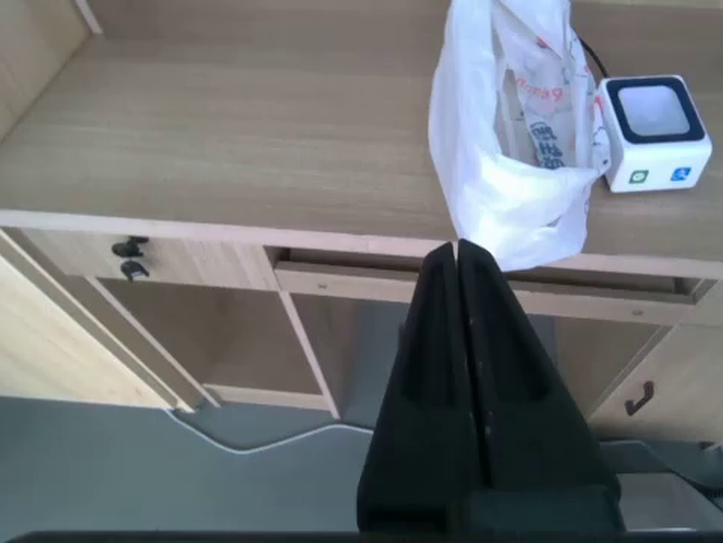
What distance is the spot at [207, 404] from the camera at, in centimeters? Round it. approx. 122 centimeters
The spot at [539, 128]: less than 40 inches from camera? yes
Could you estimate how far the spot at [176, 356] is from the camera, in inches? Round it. approx. 39 inches
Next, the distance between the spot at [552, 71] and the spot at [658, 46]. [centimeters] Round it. approx. 21 centimeters
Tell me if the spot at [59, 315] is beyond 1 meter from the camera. no
